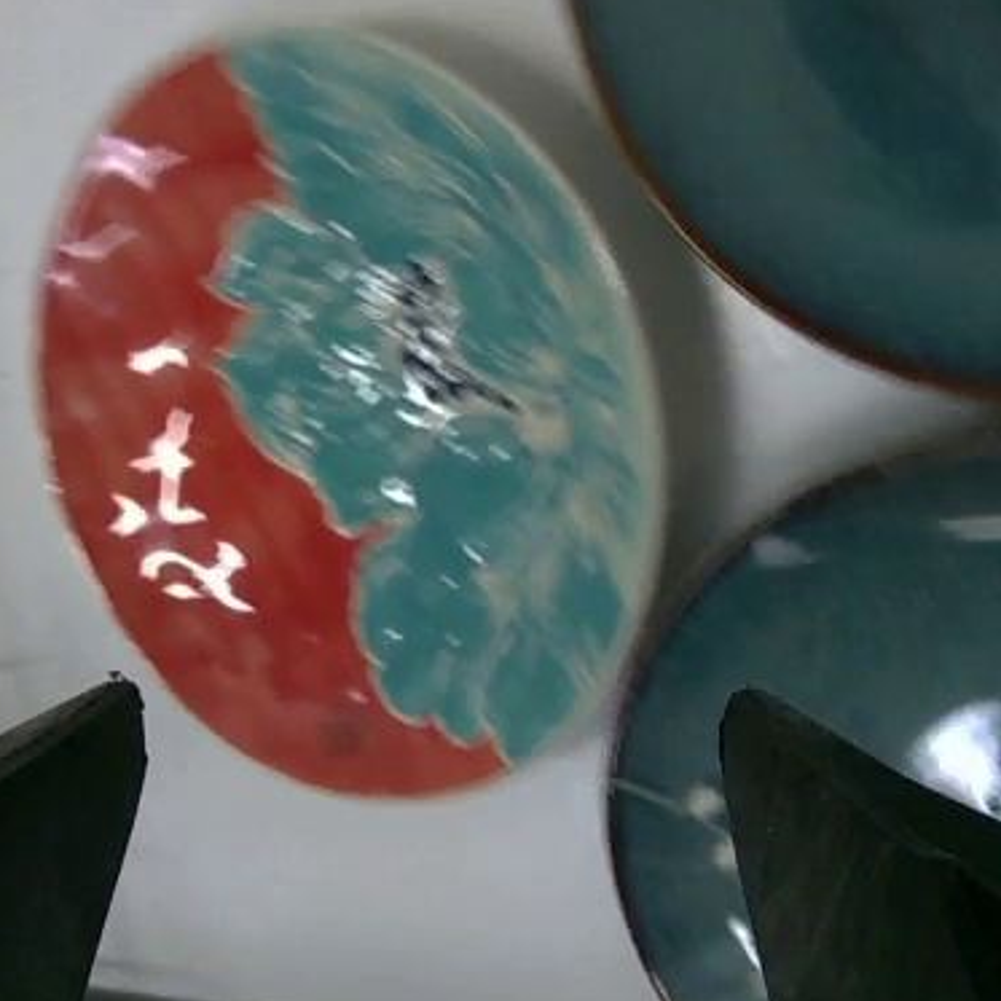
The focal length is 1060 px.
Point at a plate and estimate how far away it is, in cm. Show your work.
Pixel: (347, 390)
Edges: (177, 66), (523, 757)
Size in pixels = sqrt((523 - 177)**2 + (757 - 66)**2) = 773 px
Physical size ~ 20.7 cm
Depth = focal length * physical size / size in pixels = 1060 * 20.7 / 773 = 28.4 cm
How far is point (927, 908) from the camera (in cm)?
8.2
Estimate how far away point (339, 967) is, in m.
0.392
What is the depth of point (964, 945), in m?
0.076
